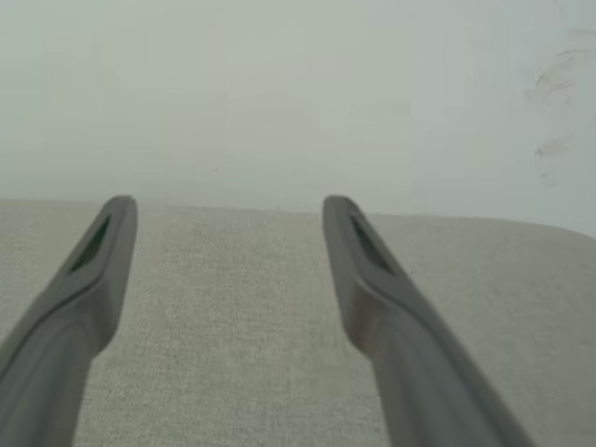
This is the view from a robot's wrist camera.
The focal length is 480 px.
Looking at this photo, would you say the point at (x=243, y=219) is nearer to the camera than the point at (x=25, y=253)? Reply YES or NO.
NO
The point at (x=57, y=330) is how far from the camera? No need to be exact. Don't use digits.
Seventy-one millimetres
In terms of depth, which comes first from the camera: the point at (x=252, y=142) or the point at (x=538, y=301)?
The point at (x=538, y=301)
